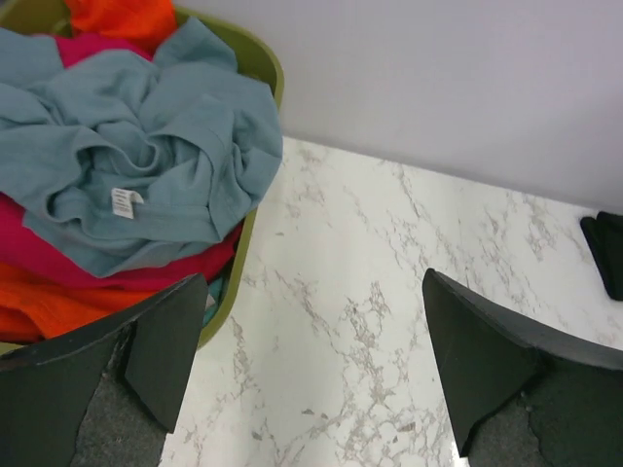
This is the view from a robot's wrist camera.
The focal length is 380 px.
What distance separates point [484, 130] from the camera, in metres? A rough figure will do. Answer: 0.58m.
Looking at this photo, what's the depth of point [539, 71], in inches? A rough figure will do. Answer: 19in.
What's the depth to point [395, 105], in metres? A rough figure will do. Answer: 0.54m.
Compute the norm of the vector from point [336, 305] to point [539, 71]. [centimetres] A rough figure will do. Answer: 40cm.
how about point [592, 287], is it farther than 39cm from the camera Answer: Yep.
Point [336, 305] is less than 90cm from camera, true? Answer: Yep.
